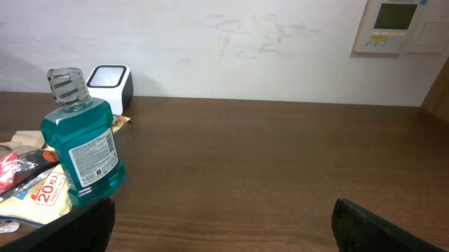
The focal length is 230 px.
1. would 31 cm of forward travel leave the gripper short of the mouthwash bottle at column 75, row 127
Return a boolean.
false
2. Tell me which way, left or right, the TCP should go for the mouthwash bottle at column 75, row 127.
Confirmed: left.
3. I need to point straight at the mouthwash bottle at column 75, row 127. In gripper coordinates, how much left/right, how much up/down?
Shift 16.1 cm to the left and 3.3 cm down.
